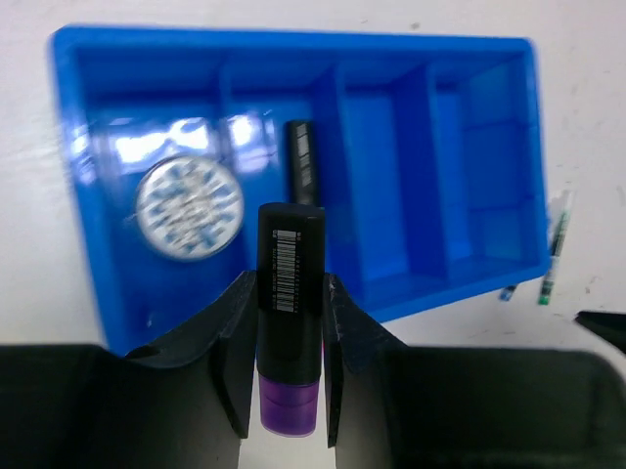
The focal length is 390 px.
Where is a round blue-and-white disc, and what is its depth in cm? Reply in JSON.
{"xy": [190, 205], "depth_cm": 22.8}
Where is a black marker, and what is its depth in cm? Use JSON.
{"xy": [301, 161], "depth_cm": 31.1}
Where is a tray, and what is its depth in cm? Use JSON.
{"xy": [294, 37], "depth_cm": 23.5}
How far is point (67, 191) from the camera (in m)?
0.27
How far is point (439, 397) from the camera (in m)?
0.03
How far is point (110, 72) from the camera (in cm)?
23.4
